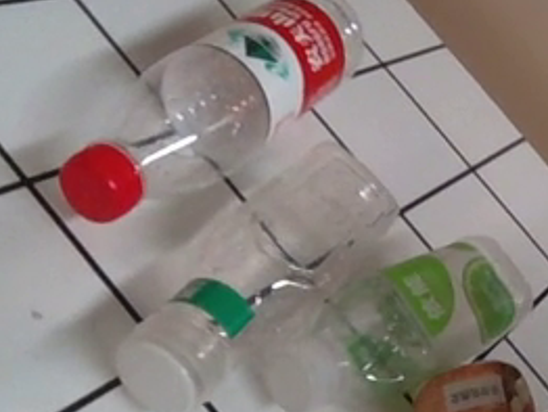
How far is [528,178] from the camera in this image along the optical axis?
0.620m

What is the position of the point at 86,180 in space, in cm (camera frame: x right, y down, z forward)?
(-7.7, -0.9, 36.6)

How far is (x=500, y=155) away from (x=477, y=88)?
6.9 cm

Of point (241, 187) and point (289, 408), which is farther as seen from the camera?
point (241, 187)

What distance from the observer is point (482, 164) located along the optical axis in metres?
0.599

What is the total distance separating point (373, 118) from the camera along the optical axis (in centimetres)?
56.5

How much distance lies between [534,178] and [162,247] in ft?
1.098

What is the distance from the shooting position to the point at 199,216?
0.437 meters

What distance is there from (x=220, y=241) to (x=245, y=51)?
3.76 inches

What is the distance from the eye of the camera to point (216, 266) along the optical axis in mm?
419

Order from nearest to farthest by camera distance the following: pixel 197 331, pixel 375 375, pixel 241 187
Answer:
pixel 197 331 < pixel 375 375 < pixel 241 187

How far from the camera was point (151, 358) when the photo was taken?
329 mm

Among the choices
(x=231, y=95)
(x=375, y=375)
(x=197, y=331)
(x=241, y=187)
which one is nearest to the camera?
(x=197, y=331)

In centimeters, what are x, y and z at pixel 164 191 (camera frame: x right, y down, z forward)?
(-5.2, -0.6, 42.5)

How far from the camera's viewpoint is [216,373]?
33.9 centimetres

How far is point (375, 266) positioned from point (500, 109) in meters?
0.309

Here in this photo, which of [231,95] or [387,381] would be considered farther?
[231,95]

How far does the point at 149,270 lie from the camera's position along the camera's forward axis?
1.310 feet

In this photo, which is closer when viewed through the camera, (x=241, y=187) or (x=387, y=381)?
(x=387, y=381)

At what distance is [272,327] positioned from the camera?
41.0cm

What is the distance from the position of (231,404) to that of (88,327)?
0.070 metres

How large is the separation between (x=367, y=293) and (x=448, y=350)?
4.8cm

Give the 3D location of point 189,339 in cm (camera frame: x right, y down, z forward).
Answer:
(-3.3, 5.3, 33.2)
